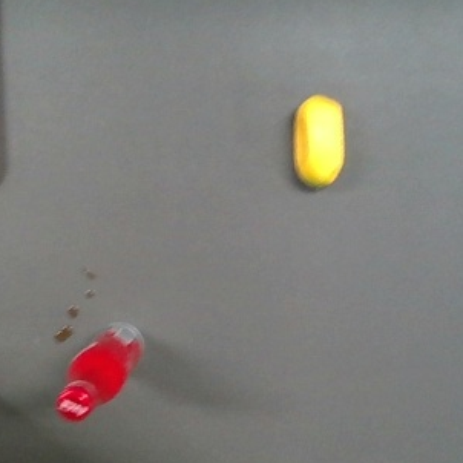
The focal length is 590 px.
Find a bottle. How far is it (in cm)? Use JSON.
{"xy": [103, 365], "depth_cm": 51.8}
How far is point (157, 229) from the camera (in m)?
0.619
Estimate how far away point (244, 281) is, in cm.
62.6
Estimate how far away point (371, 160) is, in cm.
59.4
